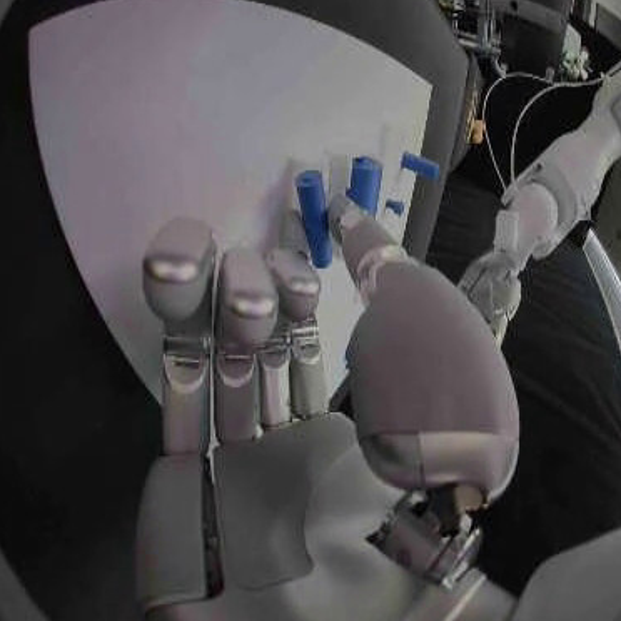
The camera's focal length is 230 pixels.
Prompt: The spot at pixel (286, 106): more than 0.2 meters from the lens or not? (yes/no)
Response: no

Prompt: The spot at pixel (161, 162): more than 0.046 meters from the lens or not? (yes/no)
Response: yes

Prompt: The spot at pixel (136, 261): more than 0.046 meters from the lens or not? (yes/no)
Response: yes

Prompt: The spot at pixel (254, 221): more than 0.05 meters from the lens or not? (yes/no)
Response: yes

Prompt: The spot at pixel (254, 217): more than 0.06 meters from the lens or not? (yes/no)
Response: yes

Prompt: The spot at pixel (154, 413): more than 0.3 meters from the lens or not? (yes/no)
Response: no

